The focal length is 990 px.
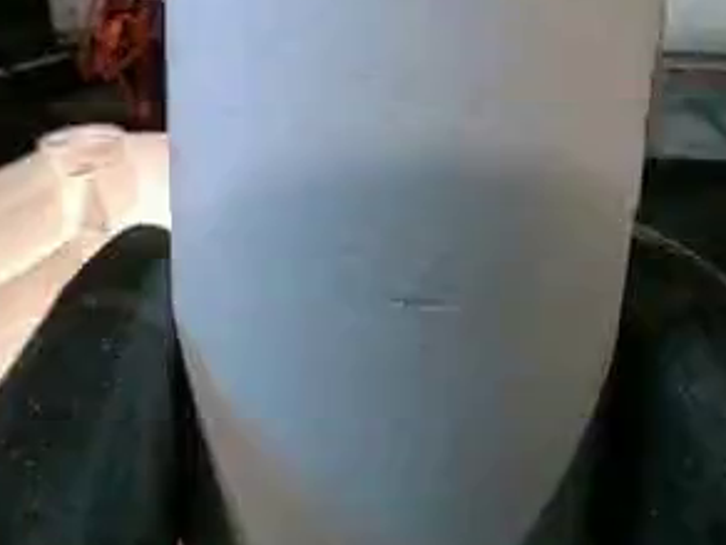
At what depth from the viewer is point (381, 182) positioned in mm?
74

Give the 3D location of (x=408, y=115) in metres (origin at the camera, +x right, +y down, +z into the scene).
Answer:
(0.003, -0.012, 0.073)

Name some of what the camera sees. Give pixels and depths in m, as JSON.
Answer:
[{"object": "leg", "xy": [426, 31], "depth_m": 0.071}]

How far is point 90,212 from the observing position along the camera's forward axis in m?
0.51

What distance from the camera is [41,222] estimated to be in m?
0.49

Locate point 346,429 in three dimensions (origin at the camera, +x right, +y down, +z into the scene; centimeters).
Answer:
(-0.2, 1.3, 8.4)

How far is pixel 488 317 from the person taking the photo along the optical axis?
0.08 m

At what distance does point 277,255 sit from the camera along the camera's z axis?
7.9 cm

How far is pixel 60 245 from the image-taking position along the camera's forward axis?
0.48 m

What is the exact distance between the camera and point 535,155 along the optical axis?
0.252 ft

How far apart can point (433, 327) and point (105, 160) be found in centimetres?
50.2

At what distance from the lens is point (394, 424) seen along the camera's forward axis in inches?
3.28

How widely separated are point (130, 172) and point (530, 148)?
0.50 meters
